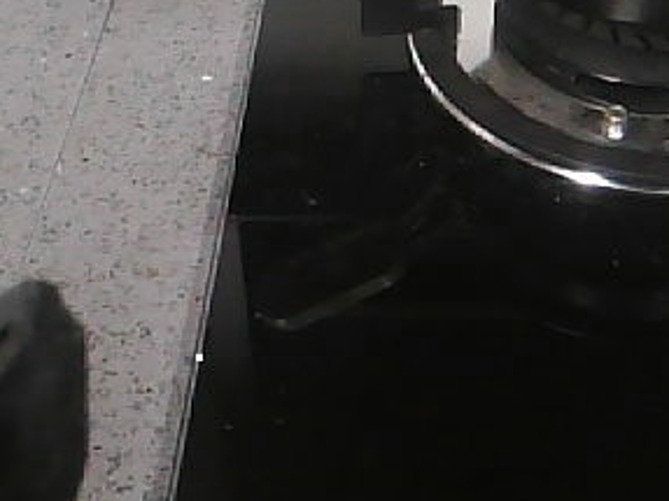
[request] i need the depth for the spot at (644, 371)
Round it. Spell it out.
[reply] thirty-three centimetres
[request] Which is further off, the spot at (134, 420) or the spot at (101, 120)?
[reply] the spot at (101, 120)
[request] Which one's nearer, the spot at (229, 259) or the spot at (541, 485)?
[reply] the spot at (541, 485)
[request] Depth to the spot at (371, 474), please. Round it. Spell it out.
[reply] thirty-one centimetres
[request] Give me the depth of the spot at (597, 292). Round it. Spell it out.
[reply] thirty-five centimetres
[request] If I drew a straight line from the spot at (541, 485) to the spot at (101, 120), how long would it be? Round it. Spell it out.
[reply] twenty-one centimetres
